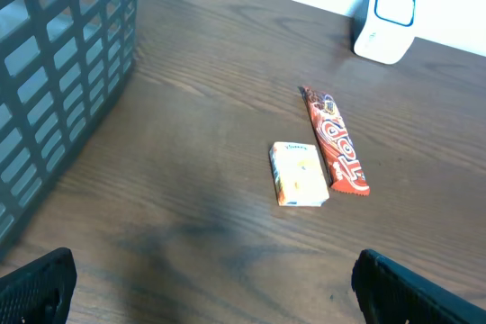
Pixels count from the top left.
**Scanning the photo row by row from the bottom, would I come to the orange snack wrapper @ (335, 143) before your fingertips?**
No.

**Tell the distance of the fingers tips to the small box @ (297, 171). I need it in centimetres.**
25.0 centimetres.

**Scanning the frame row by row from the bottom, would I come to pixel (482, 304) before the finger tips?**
Yes.

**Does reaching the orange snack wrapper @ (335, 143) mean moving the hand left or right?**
Right.

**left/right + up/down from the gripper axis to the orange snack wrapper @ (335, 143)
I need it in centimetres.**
Right by 15.7 centimetres, down by 7.1 centimetres.

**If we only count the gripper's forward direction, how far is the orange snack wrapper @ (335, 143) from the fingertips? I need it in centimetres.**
27.8 centimetres.

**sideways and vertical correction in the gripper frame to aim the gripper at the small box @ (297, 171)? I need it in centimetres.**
Right by 9.4 centimetres, down by 8.0 centimetres.

